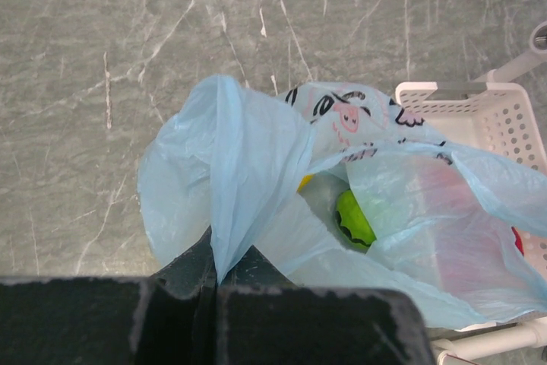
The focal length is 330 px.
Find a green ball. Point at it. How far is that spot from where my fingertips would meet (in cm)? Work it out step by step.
Where the fingertips would meet: at (230, 223), depth ~ 14.9 cm
Green ball: at (352, 224), depth ~ 38.7 cm
Ahead = object depth - fingertip depth = 38.7 - 14.9 = 23.8 cm
Right of the fingertips ~ 13.5 cm
Down from the fingertips ~ 3.0 cm
Straight-line distance = sqrt(ahead**2 + right**2 + down**2) = sqrt(23.8**2 + 13.5**2 + 3.0**2) = 27.5 cm
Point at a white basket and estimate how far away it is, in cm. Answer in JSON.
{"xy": [485, 119], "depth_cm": 50.1}
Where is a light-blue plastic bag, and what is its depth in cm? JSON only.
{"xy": [444, 194], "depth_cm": 32.2}
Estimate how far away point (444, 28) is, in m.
0.56
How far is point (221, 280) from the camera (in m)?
0.08
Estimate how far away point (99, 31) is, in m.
0.42
